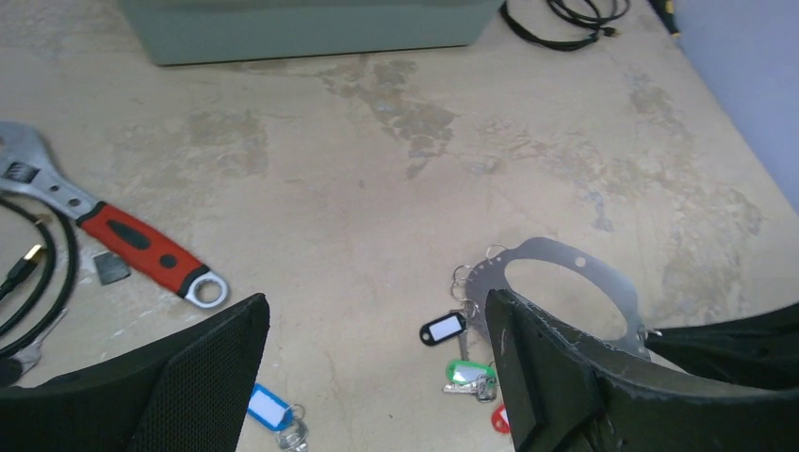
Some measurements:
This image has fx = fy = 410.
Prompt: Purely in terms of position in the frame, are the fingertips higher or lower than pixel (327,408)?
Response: higher

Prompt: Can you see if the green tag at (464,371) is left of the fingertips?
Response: no

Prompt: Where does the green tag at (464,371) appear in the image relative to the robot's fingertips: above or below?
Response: below

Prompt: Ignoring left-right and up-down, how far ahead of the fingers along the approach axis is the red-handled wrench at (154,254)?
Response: 12.9 cm

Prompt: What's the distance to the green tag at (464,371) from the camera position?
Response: 38.3 cm

